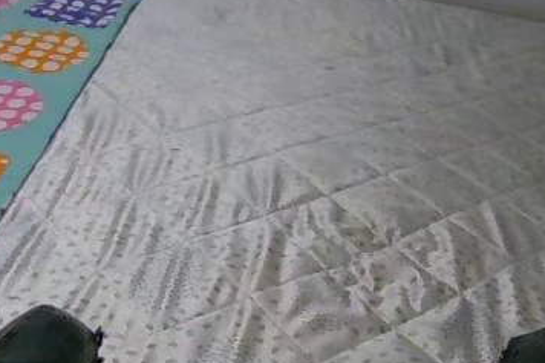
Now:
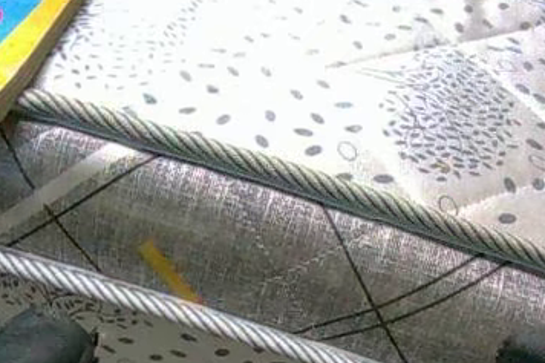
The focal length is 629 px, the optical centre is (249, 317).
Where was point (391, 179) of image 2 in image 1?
out of view
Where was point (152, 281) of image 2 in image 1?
out of view
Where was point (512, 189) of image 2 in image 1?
out of view
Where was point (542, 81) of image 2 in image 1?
out of view
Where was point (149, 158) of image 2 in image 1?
out of view
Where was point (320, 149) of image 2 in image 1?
out of view
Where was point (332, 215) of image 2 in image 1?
out of view
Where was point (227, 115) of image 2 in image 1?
out of view
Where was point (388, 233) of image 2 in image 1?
out of view
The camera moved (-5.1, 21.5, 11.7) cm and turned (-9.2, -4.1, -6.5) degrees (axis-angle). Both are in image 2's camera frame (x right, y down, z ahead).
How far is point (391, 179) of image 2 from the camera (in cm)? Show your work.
Match in image 1: out of view, so can't triangulate
Estimated depth ≈ 26.0 cm
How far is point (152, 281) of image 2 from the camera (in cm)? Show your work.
Match in image 1: out of view, so can't triangulate
Estimated depth ≈ 27.6 cm
